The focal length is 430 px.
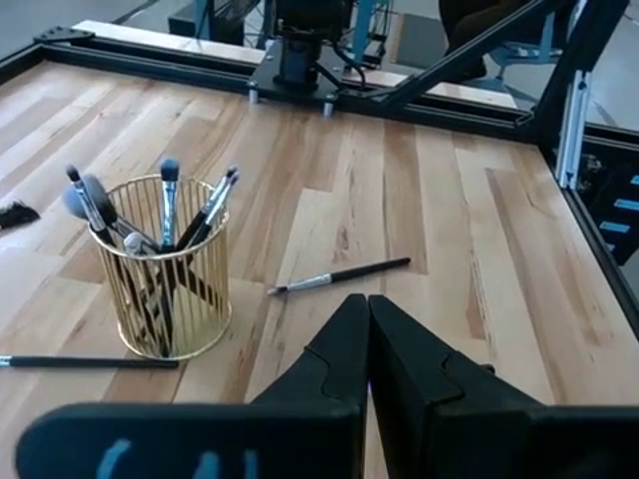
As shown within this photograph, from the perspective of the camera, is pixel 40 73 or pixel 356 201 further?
pixel 40 73

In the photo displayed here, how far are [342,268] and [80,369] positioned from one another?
210 millimetres

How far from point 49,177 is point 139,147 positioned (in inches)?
3.74

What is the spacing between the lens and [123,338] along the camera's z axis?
0.301m

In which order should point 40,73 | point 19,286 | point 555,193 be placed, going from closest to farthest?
point 19,286
point 555,193
point 40,73

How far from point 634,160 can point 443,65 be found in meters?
0.312

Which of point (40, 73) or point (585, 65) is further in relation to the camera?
point (40, 73)

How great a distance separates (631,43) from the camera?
3.838 m

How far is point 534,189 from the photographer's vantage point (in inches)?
20.39

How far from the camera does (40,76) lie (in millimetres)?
578

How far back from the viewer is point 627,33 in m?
4.063

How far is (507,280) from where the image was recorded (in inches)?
15.53

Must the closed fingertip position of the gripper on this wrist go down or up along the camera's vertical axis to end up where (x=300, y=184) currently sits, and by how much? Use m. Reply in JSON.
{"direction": "up", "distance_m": 0.080}

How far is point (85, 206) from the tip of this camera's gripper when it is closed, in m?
0.185

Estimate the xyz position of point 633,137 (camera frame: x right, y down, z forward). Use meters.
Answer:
(0.466, -0.151, 0.620)

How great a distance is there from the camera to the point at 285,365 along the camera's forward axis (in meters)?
0.303

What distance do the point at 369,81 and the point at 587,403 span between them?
515 mm

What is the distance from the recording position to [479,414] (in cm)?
4.7

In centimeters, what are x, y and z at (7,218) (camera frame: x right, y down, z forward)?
(-26.5, -1.7, 37.1)

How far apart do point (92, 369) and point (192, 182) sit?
13.8cm

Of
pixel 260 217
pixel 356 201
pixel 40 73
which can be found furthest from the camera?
pixel 40 73

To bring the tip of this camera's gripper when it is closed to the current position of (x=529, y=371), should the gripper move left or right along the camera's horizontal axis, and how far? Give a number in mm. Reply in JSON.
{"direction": "right", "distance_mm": 146}

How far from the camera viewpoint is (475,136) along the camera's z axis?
60.6 centimetres

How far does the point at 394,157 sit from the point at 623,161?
0.353 metres

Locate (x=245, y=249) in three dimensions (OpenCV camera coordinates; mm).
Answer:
(-65, 9, 384)

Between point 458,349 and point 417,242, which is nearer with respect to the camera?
point 458,349

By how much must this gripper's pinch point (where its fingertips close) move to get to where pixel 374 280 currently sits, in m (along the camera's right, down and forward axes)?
(0.035, 0.015, 0.265)
